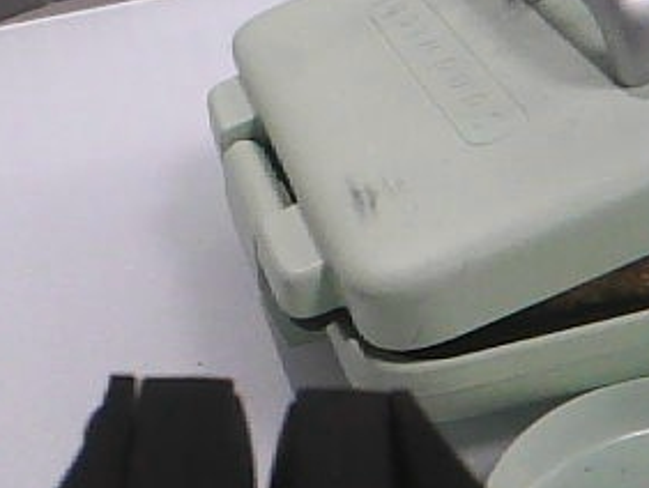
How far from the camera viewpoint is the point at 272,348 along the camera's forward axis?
1.722 ft

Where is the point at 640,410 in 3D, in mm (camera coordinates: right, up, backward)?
(121, -64, -445)

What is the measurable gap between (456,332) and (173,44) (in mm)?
481

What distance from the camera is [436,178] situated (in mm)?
431

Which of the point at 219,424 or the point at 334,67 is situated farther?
the point at 334,67

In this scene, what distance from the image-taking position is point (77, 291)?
0.58 metres

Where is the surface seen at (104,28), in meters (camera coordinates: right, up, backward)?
(-0.170, 0.167, -0.864)

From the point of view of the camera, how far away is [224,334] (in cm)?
53.7

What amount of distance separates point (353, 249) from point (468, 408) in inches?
3.00

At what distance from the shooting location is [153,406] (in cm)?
10.4

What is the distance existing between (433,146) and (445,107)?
0.03 meters

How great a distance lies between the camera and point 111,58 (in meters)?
0.81

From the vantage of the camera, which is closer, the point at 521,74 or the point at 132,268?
the point at 521,74

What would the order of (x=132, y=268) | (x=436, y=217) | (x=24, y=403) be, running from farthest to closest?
(x=132, y=268) → (x=24, y=403) → (x=436, y=217)

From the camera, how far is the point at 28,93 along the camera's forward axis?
2.559 ft

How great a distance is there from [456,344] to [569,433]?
57mm

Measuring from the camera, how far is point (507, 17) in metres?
0.50

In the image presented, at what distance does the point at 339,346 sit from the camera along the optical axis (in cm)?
43.9

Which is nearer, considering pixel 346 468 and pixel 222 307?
pixel 346 468

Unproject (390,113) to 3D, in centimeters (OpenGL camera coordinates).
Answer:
(2.8, 5.5, -47.4)

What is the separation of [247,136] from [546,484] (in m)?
0.21

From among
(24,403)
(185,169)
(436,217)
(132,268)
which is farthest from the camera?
(185,169)
